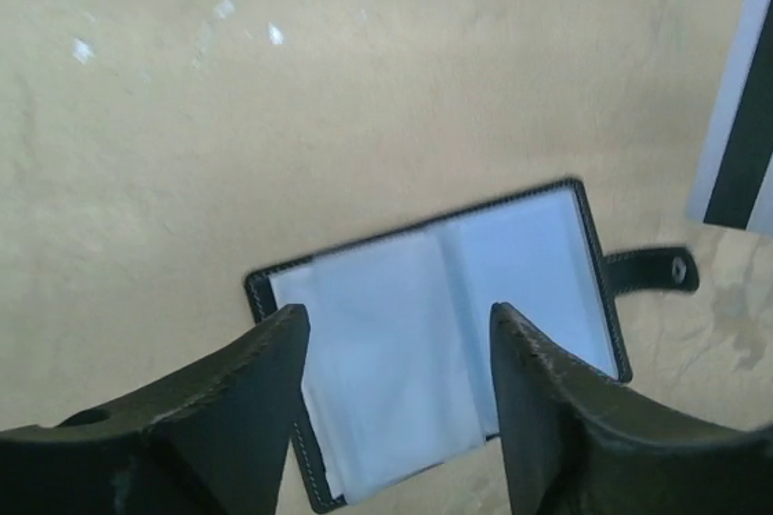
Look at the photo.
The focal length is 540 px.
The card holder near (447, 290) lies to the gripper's right.
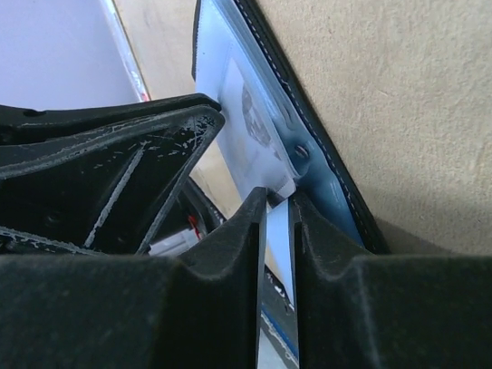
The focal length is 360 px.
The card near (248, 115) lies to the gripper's left.
